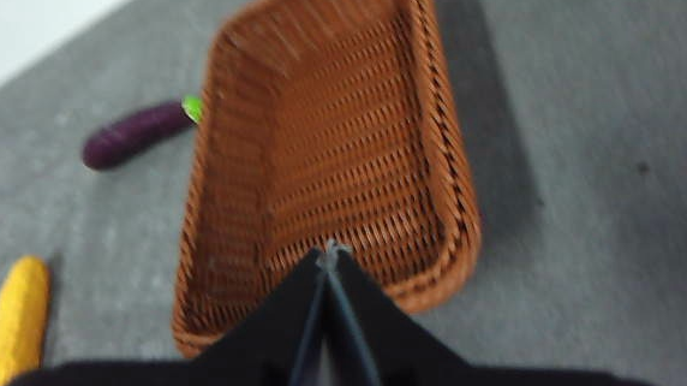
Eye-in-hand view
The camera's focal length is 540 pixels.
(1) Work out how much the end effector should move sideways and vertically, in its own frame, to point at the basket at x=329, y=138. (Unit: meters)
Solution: It's 0.001m left and 0.060m down.
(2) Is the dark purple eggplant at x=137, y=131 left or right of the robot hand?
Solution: It's left for the dark purple eggplant at x=137, y=131.
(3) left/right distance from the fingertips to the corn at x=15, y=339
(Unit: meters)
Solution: 0.265m left, roughly.
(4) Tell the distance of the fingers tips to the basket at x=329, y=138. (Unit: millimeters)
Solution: The fingertips are 265mm from the basket at x=329, y=138.
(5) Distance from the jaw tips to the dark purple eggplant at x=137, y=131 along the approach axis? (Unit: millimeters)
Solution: About 377mm, forward only.
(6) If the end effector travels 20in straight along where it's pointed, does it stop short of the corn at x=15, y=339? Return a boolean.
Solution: False
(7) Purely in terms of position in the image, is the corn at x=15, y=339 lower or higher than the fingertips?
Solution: In the image, the corn at x=15, y=339 appears lower than the fingertips.
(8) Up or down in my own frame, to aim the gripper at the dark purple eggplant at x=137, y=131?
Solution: Shift down.
